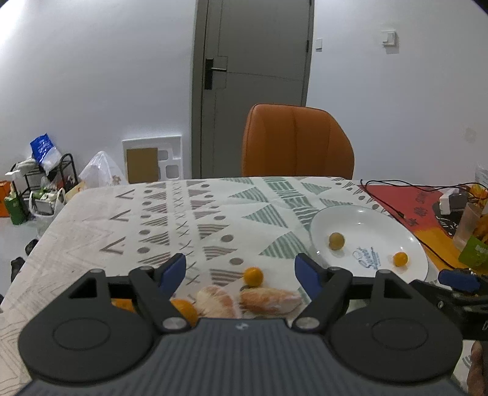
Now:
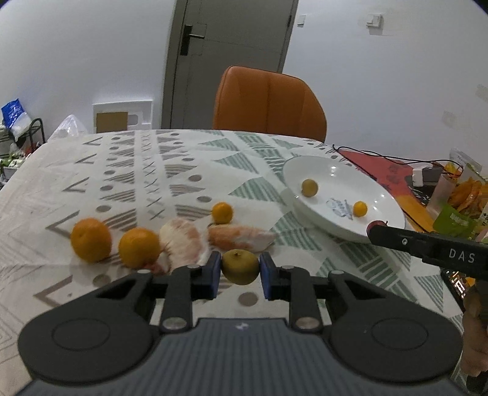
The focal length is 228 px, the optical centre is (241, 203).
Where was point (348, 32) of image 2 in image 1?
[366, 53]
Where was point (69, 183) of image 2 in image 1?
[106, 242]
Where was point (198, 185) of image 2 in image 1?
[230, 245]
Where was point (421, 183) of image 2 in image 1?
[448, 211]
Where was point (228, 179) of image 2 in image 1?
[258, 238]
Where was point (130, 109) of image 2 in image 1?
[159, 144]
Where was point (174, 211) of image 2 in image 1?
[208, 276]
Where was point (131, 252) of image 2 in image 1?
hidden
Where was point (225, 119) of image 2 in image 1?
[254, 161]
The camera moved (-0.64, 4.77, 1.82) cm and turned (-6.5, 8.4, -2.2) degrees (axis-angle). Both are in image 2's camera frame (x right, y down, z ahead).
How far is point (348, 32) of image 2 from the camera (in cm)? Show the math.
Match in image 1: (366, 53)
Lens distortion: too large to triangulate
Depth ~ 88.0 cm
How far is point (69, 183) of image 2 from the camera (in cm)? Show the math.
Match in image 1: (106, 242)
Lens distortion: too large to triangulate
Depth ~ 25.4 cm
